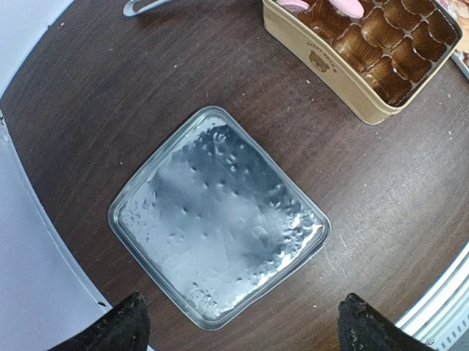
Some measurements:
side offset the foil tray at 220,219 = left by 2.4cm
gap fingertips the small printed emblem at 322,57 = 22.2cm
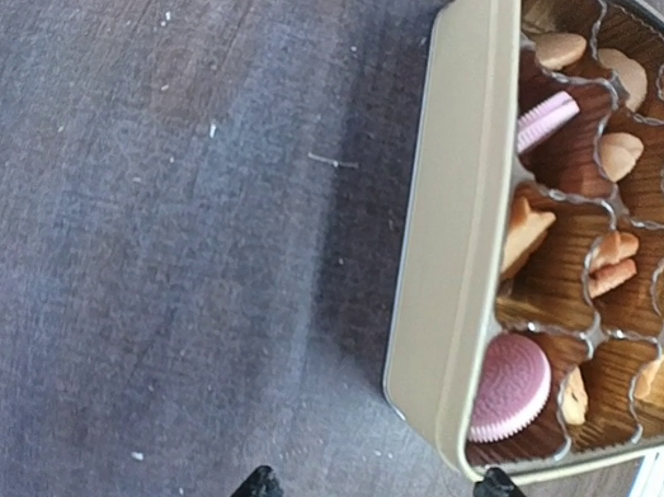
side offset the pink cookie = right by 4.3cm
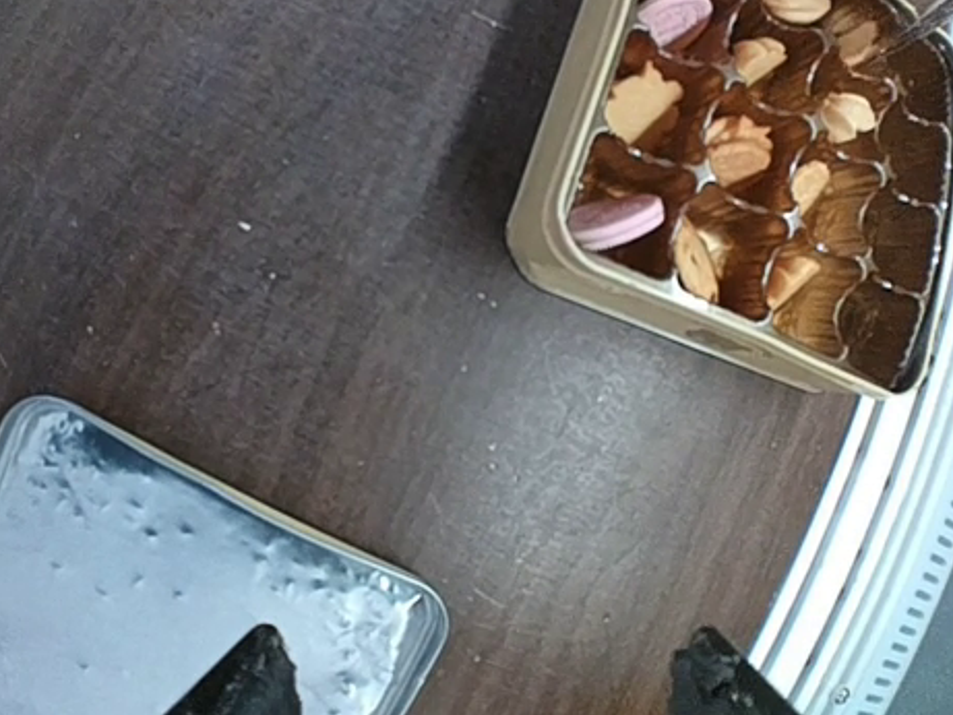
side offset the tin at 687,317 = right by 7.2cm
